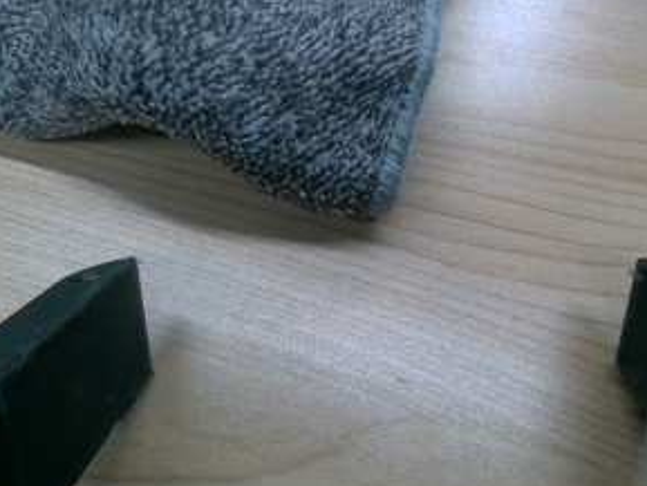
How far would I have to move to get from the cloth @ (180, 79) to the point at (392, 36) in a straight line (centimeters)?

Approximately 4.5 centimeters

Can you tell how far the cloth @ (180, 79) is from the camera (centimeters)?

Approximately 9.0 centimeters

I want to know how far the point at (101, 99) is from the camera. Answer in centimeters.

Approximately 9.4 centimeters

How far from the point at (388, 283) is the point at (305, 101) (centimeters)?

Approximately 4.1 centimeters

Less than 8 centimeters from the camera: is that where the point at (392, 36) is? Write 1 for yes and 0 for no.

0

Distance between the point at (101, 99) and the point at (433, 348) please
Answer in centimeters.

Approximately 8.1 centimeters

